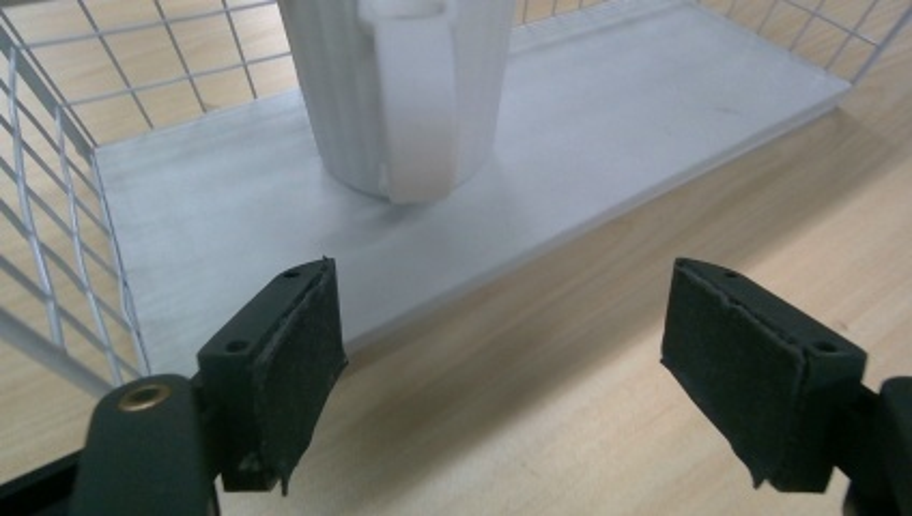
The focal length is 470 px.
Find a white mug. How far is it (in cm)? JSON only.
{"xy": [401, 59], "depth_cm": 12.0}
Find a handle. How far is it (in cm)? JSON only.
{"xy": [409, 24], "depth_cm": 11.7}
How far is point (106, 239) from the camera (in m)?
0.201
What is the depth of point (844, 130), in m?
0.280
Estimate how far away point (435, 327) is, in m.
0.185
